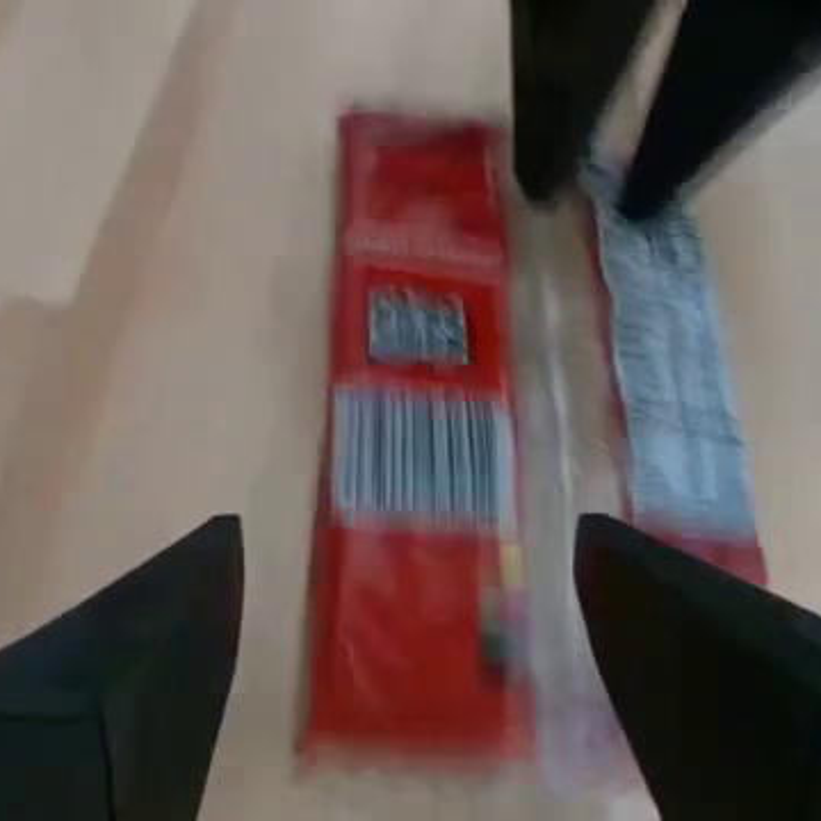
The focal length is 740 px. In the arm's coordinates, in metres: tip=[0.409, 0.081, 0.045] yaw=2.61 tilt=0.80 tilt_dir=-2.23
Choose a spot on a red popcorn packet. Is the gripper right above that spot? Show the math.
Red popcorn packet: pixel (416, 591)
Where the gripper would land: (375, 597)
Offset right in the image ≈ 0.008 m
Offset up in the image ≈ 0.001 m
Image right, in the arm's axes = (cos(yaw), sin(yaw)) = (cos(2.61), sin(2.61)) = (-0.862, 0.507)
Image up, in the arm's axes = (-sin(yaw), cos(yaw)) = (-0.507, -0.862)
Move = offset right · image right + offset up · image up = 0.008 · (-0.862, 0.507) + 0.001 · (-0.507, -0.862) = (-0.007, 0.003) m
Goal = tip + move = (0.409, 0.081) + (-0.007, 0.003) = (0.402, 0.084) m
Length of the move = √((-0.007)² + 0.003²) = 0.008 m
Lined up (within 0.02 m)? 0.008 < 0.02, so yes
